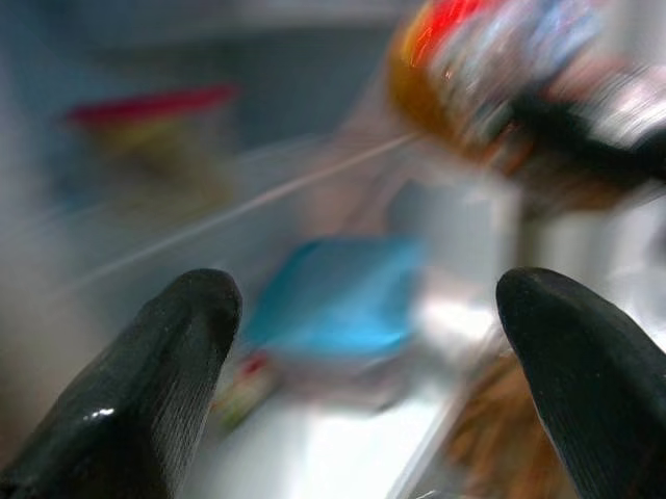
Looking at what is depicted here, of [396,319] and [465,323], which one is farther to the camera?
[465,323]

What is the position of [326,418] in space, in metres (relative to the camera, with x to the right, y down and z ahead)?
(-0.011, 0.137, 0.344)

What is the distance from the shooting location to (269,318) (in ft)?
1.127

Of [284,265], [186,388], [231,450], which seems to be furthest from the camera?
[284,265]

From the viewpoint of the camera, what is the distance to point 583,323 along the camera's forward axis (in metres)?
0.072

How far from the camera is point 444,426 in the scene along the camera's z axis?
1.150ft

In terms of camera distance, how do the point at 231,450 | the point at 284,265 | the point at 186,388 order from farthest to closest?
the point at 284,265, the point at 231,450, the point at 186,388

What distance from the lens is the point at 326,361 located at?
32.3 cm

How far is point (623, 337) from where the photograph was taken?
0.067 m

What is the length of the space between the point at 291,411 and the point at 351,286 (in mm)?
116

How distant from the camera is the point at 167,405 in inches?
2.56

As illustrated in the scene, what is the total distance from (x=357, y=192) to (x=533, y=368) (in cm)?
39.5

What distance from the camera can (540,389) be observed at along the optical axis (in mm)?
84

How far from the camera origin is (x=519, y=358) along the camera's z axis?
3.64 inches

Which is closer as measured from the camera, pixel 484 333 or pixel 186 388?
pixel 186 388

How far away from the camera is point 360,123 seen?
17.23 inches

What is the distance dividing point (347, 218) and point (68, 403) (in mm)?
443

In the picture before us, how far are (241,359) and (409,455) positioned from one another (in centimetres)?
14.7

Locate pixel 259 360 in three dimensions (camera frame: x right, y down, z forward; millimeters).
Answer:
(-64, 88, 340)

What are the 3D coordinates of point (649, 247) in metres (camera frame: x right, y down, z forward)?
(0.236, -0.002, 0.321)

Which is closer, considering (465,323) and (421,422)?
(421,422)

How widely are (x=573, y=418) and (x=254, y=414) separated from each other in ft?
1.035

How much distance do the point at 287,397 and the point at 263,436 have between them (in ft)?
0.130
